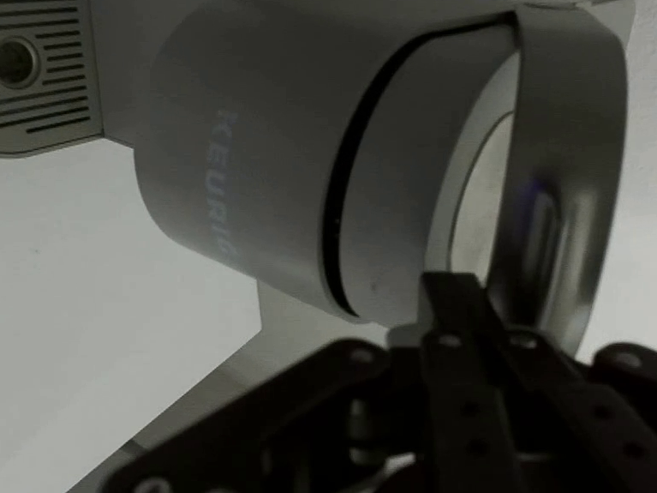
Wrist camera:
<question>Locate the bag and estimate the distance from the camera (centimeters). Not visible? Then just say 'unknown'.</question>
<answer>unknown</answer>
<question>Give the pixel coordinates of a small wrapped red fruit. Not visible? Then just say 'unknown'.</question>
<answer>unknown</answer>
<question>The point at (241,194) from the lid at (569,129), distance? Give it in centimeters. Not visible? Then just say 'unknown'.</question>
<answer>10.6</answer>
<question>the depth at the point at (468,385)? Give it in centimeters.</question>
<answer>10.4</answer>
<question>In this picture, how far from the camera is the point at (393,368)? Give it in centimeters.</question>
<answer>12.5</answer>
